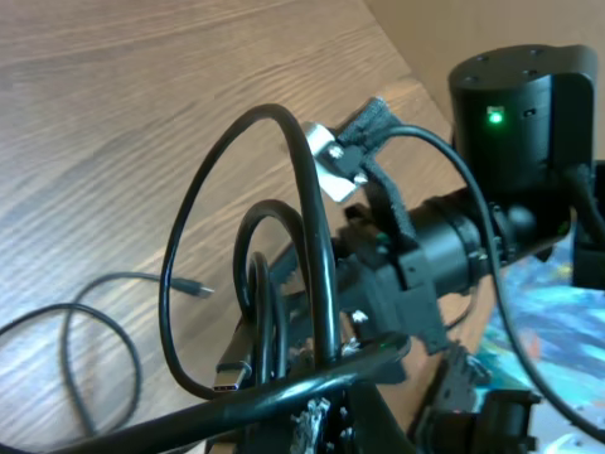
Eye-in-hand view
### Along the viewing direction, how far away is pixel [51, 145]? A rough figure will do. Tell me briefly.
Maybe 16 inches.

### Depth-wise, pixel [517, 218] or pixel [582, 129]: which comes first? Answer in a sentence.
It's pixel [582, 129].

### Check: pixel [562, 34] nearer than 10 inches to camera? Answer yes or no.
No.

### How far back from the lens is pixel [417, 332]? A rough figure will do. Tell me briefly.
About 8 inches from the camera.

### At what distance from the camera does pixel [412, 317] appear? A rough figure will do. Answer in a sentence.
That's 8 inches.

